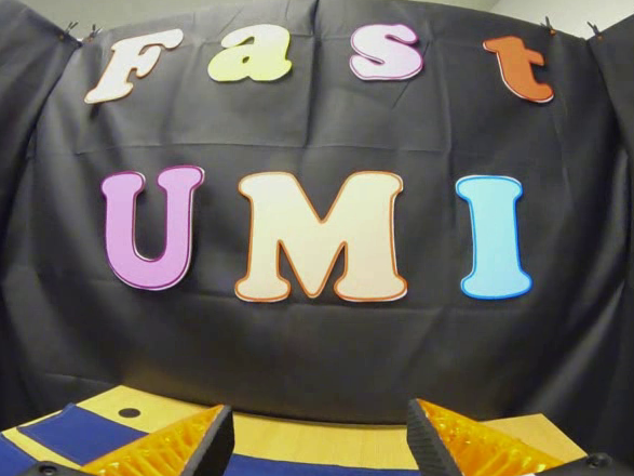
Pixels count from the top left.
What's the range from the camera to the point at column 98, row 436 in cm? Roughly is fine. 47 centimetres.
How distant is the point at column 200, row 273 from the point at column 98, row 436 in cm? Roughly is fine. 47 centimetres.
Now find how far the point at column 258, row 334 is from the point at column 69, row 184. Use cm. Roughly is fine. 69 centimetres.
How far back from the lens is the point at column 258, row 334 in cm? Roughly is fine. 70 centimetres.
